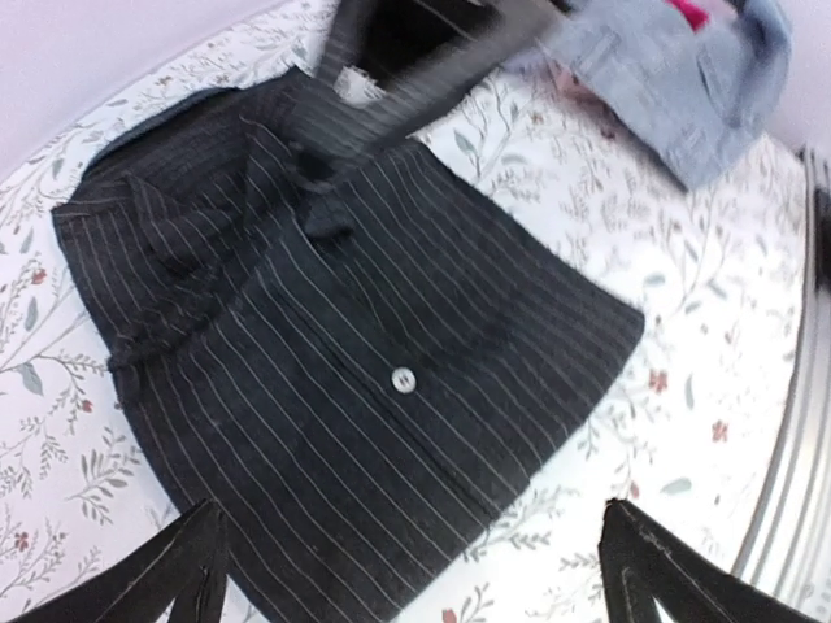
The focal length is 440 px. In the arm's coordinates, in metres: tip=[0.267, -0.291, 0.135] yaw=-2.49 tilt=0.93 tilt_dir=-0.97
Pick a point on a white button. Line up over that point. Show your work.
White button: pixel (403, 375)
Going straight down, the gripper lands at: (399, 524)
Offset right in the picture ≈ 0.002 m
Offset up in the picture ≈ 0.075 m
Picture right, in the arm's axes = (cos(yaw), sin(yaw)) = (cos(-2.49), sin(-2.49)) = (-0.795, -0.606)
Picture up, in the arm's axes = (-sin(yaw), cos(yaw)) = (0.606, -0.795)
Move = offset right × picture right + offset up × picture up = 0.002 × (-0.795, -0.606) + 0.075 × (0.606, -0.795) = (0.044, -0.061) m
Goal = tip + move = (0.267, -0.291) + (0.044, -0.061) = (0.311, -0.352) m
Length of the move = √(0.044² + (-0.061)²) = 0.075 m
Already lined up (within 0.02 m)? 0.075 ≥ 0.02, so no
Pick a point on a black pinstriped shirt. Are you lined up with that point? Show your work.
Black pinstriped shirt: pixel (353, 362)
Going straight down, the gripper lands at: (399, 524)
Offset right in the picture ≈ -0.024 m
Offset up in the picture ≈ 0.081 m
Picture right, in the arm's axes = (cos(yaw), sin(yaw)) = (cos(-2.49), sin(-2.49)) = (-0.795, -0.606)
Picture up, in the arm's axes = (-sin(yaw), cos(yaw)) = (0.606, -0.795)
Move = offset right × picture right + offset up × picture up = -0.024 × (-0.795, -0.606) + 0.081 × (0.606, -0.795) = (0.068, -0.050) m
Goal = tip + move = (0.267, -0.291) + (0.068, -0.050) = (0.335, -0.341) m
Length of the move = √(0.068² + (-0.050)²) = 0.084 m
Lined up (within 0.02 m)? 0.084 ≥ 0.02, so no
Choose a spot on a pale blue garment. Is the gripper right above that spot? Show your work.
Pale blue garment: pixel (696, 94)
Going straight down, the gripper lands at: (399, 524)
Offset right in the picture ≈ 0.281 m
Offset up in the picture ≈ 0.340 m
Picture right, in the arm's axes = (cos(yaw), sin(yaw)) = (cos(-2.49), sin(-2.49)) = (-0.795, -0.606)
Picture up, in the arm's axes = (-sin(yaw), cos(yaw)) = (0.606, -0.795)
Move = offset right × picture right + offset up × picture up = 0.281 × (-0.795, -0.606) + 0.340 × (0.606, -0.795) = (-0.017, -0.441) m
Goal = tip + move = (0.267, -0.291) + (-0.017, -0.441) = (0.250, -0.732) m
Length of the move = √((-0.017)² + (-0.441)²) = 0.441 m
Lined up (within 0.02 m)? 0.441 ≥ 0.02, so no
